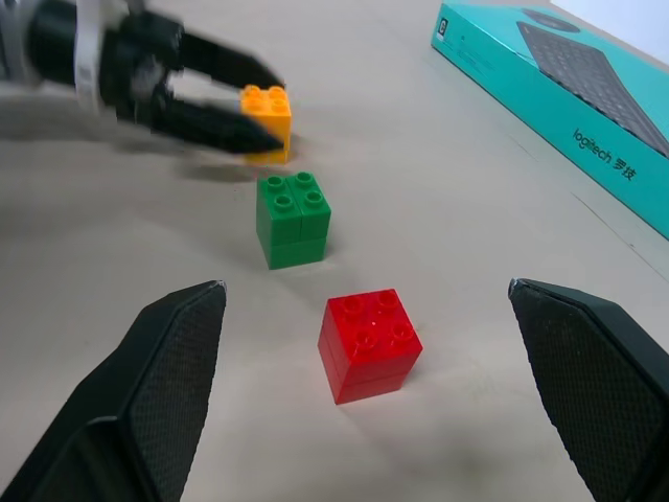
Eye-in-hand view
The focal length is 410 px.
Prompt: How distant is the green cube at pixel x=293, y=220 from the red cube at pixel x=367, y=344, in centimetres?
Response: 7.5 centimetres

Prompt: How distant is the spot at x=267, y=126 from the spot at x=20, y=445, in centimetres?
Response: 19.8 centimetres

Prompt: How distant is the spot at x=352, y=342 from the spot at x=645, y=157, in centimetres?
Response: 27.5 centimetres

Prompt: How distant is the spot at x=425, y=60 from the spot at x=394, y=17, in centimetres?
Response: 11.2 centimetres

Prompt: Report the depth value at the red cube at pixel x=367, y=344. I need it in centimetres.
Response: 15.5 centimetres

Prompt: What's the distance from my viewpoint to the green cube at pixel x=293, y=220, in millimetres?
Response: 201 millimetres

